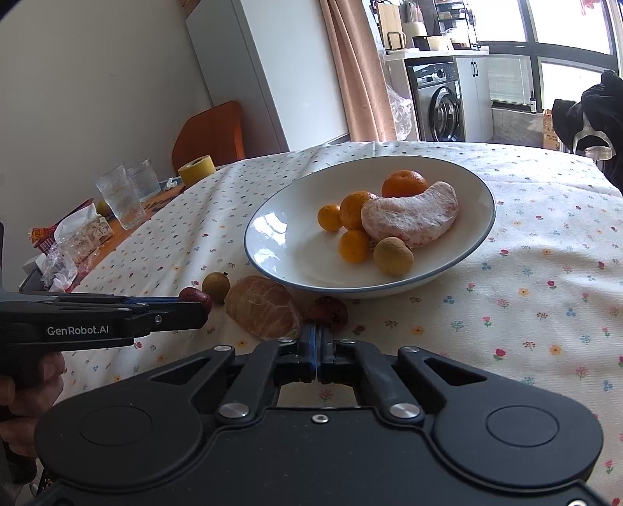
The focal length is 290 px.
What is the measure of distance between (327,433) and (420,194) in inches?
8.52

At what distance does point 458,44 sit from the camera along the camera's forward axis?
5.759 ft

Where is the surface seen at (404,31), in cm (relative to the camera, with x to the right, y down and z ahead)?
(60.1, -159.9, 153.2)

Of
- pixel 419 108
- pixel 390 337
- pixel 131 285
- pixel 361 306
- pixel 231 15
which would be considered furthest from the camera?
pixel 419 108

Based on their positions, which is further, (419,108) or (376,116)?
(419,108)

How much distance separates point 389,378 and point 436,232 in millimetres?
163

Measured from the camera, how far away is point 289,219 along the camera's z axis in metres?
0.282

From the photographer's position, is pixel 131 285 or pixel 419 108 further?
pixel 419 108

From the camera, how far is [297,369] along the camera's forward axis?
0.299 feet

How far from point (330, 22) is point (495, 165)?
1.070 metres

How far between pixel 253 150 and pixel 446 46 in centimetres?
153.8

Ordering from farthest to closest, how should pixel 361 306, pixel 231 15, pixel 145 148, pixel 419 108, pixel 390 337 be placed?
pixel 419 108
pixel 145 148
pixel 231 15
pixel 361 306
pixel 390 337

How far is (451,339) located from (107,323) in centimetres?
18.7

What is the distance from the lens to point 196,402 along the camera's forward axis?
0.197ft

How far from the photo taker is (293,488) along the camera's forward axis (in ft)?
0.118

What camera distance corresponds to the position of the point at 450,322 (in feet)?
0.535

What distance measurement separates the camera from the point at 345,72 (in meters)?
1.057

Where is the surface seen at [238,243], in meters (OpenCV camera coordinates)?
(-0.092, -0.015, 0.317)

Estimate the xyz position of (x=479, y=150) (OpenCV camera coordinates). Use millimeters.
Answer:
(237, -159, 366)

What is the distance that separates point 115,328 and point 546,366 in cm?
22.9

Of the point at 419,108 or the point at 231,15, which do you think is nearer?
the point at 231,15

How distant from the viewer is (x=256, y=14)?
75.8cm

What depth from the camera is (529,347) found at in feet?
0.424
